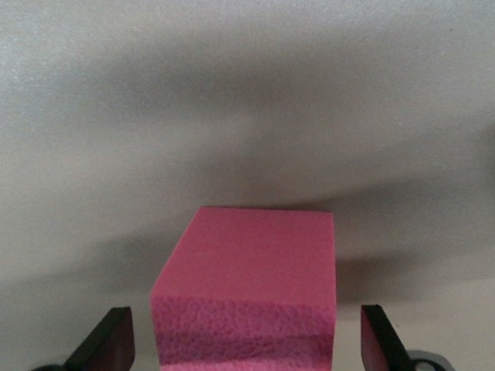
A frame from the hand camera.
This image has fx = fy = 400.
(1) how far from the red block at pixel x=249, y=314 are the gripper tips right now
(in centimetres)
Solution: Approx. 4.7 centimetres
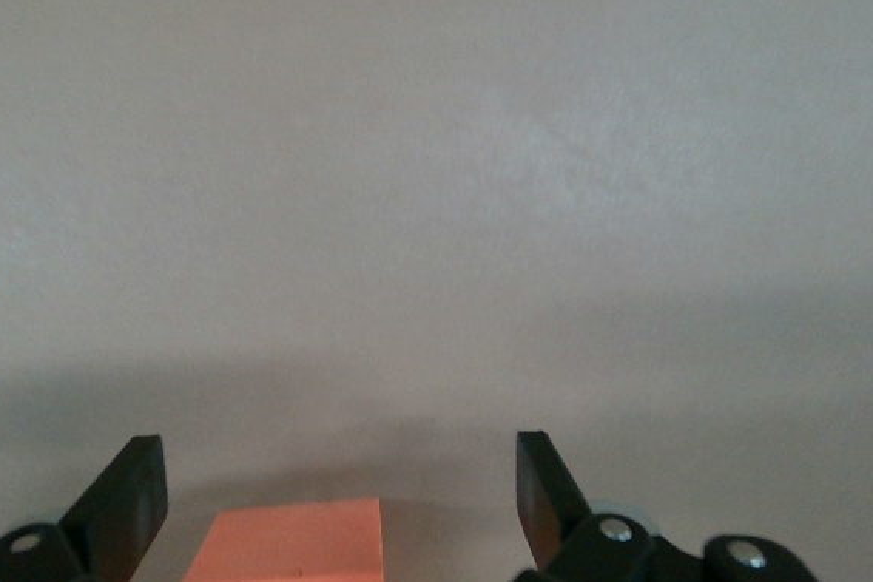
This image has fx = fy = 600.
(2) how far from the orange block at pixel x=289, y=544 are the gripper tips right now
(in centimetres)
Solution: Approx. 5.9 centimetres
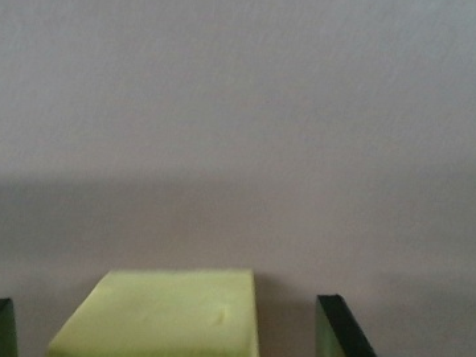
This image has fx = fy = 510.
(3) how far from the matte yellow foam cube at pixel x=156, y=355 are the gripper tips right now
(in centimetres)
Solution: Approx. 3.0 centimetres
